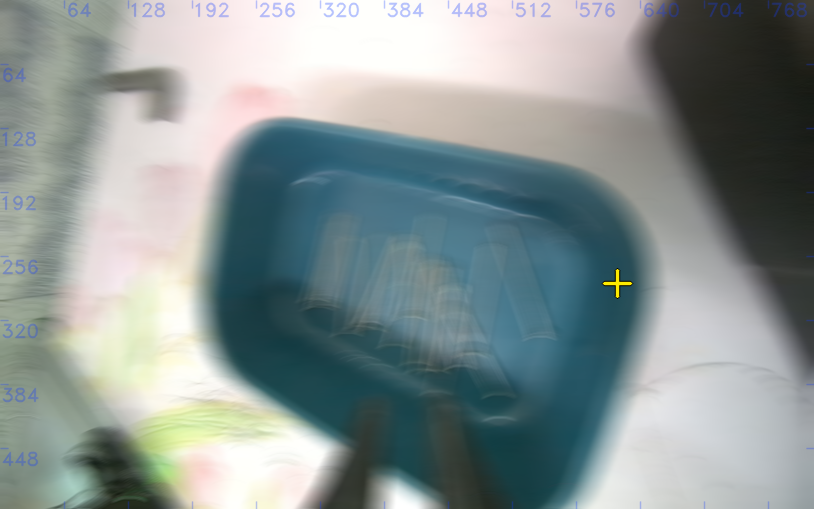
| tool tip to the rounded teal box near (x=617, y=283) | 10.5 cm |
